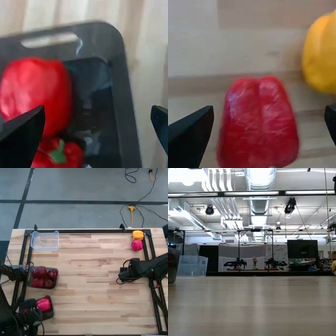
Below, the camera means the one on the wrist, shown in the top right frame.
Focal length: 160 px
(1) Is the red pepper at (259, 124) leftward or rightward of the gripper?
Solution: left
